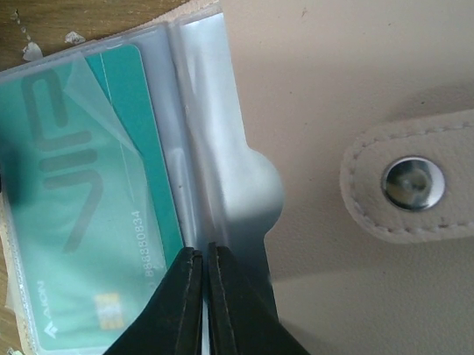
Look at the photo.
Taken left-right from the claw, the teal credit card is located 3.5 cm left.
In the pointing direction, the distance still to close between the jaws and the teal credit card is 1.3 cm.
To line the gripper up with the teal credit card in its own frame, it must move 1.2 cm up.
